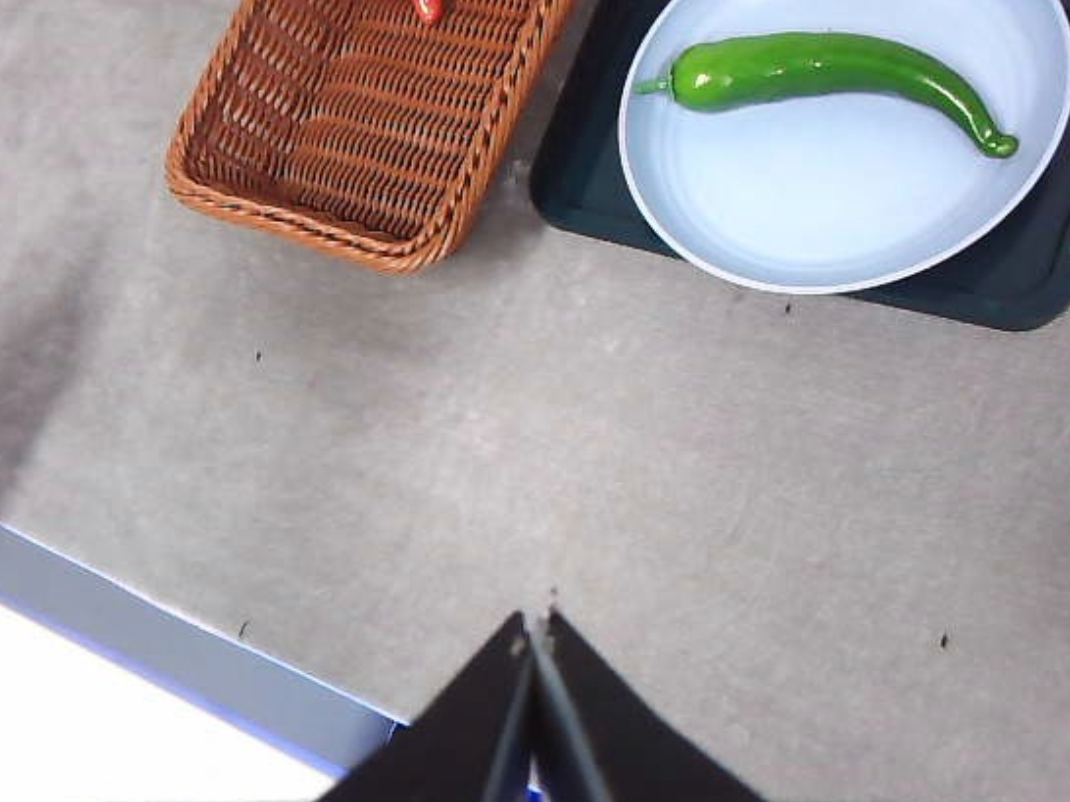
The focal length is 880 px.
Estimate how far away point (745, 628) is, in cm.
39.5
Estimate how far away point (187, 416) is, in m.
0.523
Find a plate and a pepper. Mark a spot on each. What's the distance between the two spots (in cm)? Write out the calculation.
Plate: at (829, 193), depth ~ 42.3 cm
Pepper: at (751, 69), depth ~ 41.8 cm
Gap in the image plane ~ 6.9 cm
Depth gap = 42.3 - 41.8 = 0.5 cm
Straight-line distance = sqrt(gap in the image plane**2 + depth gap**2) = sqrt(6.9**2 + 0.5**2) = 6.9 cm
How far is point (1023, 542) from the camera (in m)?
0.366
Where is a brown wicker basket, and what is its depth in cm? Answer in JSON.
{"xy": [347, 124], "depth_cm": 51.9}
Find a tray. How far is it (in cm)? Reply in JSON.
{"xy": [1018, 279], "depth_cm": 38.7}
